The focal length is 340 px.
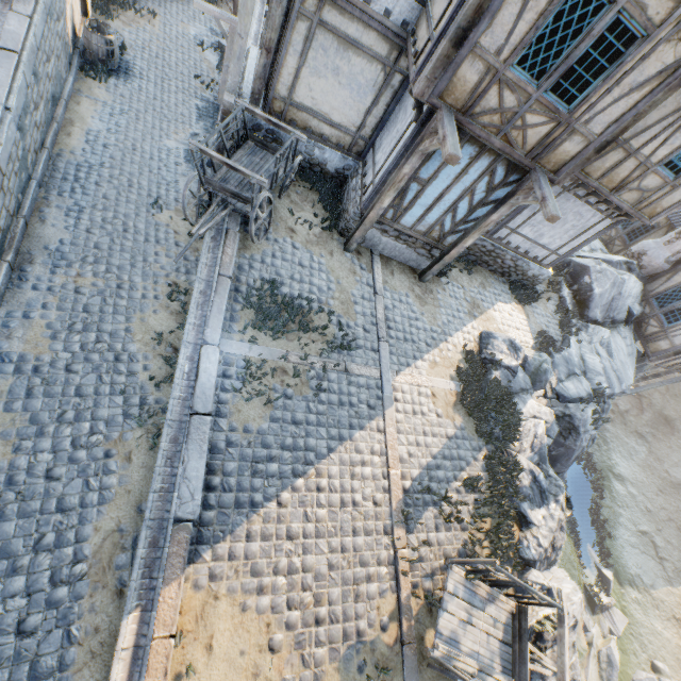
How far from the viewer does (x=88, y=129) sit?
1074 centimetres

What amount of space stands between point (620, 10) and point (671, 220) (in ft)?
51.6

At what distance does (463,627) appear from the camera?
5.76 metres

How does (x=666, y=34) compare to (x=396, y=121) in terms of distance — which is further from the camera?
(x=396, y=121)

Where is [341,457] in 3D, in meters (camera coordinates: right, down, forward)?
(0.01, 2.39, 6.98)

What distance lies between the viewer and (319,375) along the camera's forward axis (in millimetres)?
7562

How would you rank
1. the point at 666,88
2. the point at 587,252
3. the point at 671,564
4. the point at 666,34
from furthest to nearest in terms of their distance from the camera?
the point at 671,564, the point at 587,252, the point at 666,88, the point at 666,34

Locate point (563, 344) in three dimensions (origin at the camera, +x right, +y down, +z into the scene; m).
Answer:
(8.31, 0.14, 12.69)

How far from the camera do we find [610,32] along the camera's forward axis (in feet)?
17.9

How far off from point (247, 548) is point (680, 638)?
31353mm

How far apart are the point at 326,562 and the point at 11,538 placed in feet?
15.7

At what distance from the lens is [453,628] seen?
5.65 m

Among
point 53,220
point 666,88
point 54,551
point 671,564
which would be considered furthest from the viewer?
point 671,564

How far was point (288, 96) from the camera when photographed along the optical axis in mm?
8469

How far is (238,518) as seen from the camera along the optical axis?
5.71 meters

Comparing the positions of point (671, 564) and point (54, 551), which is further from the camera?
point (671, 564)

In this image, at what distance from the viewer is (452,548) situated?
7.25 meters

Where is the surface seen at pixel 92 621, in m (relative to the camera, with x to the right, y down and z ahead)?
(-3.52, 3.99, 4.83)

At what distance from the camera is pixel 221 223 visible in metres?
8.03

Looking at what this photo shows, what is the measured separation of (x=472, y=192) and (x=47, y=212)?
1045cm

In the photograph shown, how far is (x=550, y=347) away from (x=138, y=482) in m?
12.7

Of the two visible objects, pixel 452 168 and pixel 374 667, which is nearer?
pixel 374 667

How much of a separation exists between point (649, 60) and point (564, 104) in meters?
1.24
